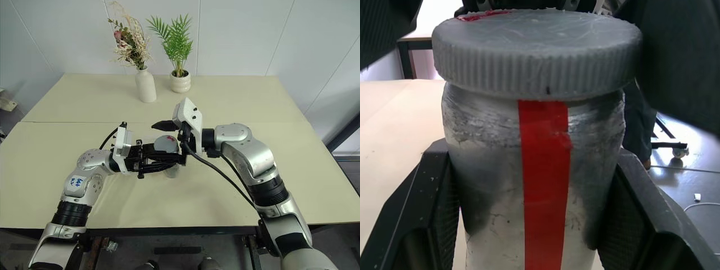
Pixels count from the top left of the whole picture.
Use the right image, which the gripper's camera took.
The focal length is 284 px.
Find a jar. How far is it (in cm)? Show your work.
Location: (545, 225)
Edge pixels: (449, 153), (617, 153)
Size in pixels = 617 - 449 = 168 px
True size ≈ 4.0 cm
Depth = focal length · true size / size in pixels = 284 · 4.0 / 168 = 6.8 cm
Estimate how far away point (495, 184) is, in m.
0.064
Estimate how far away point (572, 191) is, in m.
0.063
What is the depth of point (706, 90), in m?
0.048
